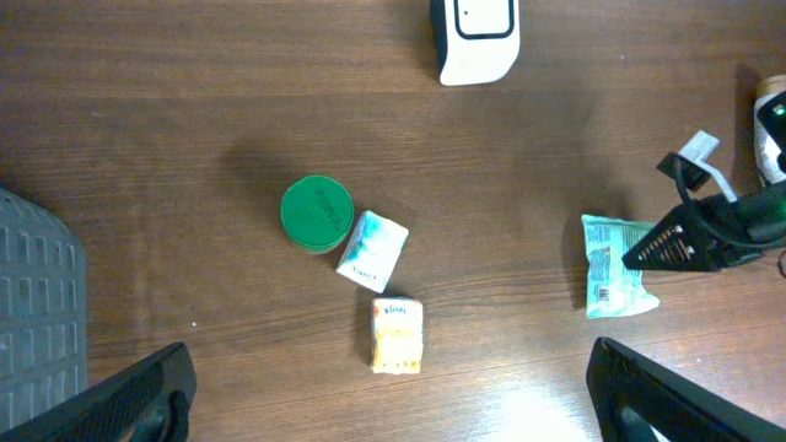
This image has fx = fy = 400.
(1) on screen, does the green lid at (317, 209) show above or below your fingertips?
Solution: above
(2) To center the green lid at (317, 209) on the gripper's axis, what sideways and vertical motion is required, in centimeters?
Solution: 6.9 cm to the left and 7.7 cm down
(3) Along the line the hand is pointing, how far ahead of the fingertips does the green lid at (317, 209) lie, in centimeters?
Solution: 26.0 cm
